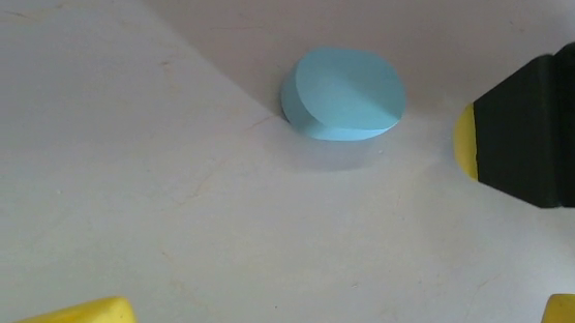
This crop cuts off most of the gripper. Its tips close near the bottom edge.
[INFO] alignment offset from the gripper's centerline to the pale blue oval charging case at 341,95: right: 0.2 cm, up: 2.1 cm
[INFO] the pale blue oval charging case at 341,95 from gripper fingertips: 10.9 cm
